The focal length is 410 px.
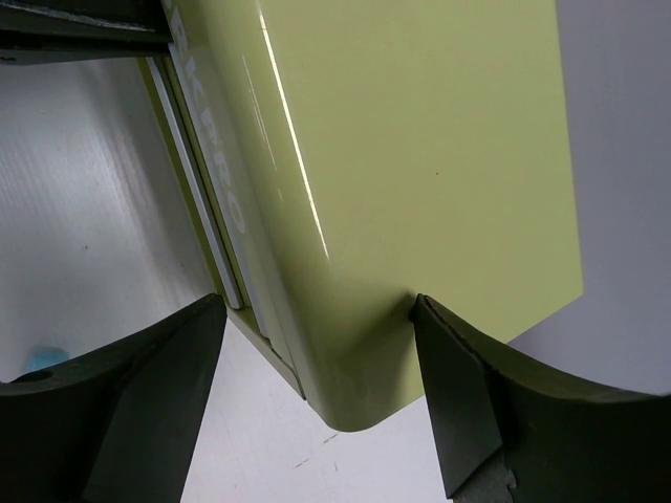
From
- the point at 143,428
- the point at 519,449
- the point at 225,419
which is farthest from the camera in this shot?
the point at 225,419

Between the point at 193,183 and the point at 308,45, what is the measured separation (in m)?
0.138

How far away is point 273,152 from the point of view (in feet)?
0.407

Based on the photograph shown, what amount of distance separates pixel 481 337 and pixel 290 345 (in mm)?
80

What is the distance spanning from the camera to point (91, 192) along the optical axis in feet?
0.903

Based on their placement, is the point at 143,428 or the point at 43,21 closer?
the point at 143,428

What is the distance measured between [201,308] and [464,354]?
79mm

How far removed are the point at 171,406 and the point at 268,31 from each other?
10.5 cm

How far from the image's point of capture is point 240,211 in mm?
154

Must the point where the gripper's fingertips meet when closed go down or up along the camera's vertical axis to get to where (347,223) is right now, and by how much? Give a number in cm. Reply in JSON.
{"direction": "up", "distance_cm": 2.8}

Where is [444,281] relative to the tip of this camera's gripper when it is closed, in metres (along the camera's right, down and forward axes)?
(0.047, -0.008, 0.006)

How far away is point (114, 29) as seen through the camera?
0.153 metres

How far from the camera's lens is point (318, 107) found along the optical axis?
0.125 meters

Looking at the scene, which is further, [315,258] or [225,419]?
[225,419]

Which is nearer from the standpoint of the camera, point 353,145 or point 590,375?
point 353,145

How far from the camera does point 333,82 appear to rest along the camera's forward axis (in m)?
0.126

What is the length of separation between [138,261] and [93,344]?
0.216ft

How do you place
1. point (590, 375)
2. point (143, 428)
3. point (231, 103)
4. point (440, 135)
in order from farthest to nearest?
point (590, 375) → point (440, 135) → point (231, 103) → point (143, 428)

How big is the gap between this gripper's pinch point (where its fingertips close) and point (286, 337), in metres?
0.023

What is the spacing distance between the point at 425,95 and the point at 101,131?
232mm

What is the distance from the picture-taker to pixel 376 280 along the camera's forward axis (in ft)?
0.465

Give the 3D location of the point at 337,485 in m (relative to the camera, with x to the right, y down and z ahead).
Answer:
(0.001, 0.225, 0.403)

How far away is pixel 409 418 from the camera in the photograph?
0.434 m

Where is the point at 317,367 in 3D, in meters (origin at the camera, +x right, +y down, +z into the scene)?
(-0.007, 0.038, 0.144)

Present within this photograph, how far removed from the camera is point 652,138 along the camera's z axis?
1.152ft

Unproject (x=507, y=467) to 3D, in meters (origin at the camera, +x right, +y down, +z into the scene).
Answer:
(0.030, 0.036, 0.070)

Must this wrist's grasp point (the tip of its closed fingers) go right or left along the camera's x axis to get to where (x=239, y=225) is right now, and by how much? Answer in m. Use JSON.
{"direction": "left", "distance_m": 0.032}
